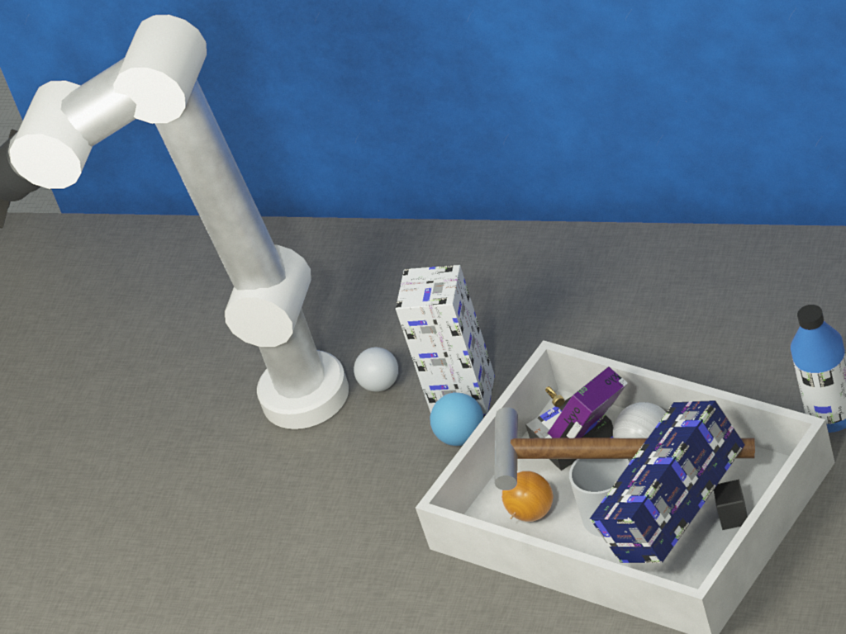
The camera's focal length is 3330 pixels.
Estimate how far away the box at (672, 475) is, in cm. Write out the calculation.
Real size: about 21.5 cm
Endpoints: (615, 555), (720, 409)
Apparent size = sqrt((720 - 615)^2 + (555 - 409)^2) = 180 px
Distance = focal length * real size / apparent size = 3330 * 21.5 / 180 = 397.8 cm
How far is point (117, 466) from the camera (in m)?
4.281
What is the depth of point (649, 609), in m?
3.860
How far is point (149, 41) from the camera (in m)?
3.898
